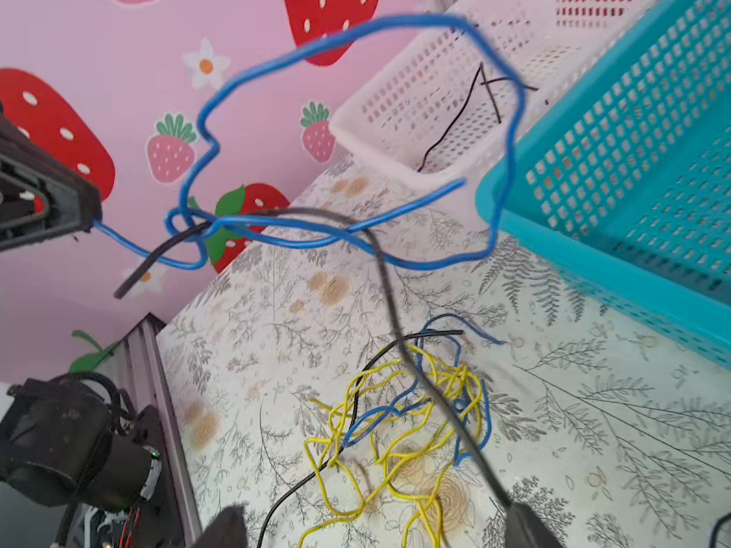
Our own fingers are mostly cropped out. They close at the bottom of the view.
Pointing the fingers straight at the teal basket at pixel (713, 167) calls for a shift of 10.7 inches right and 0.3 inches up.
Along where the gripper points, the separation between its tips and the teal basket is 11.1 inches.
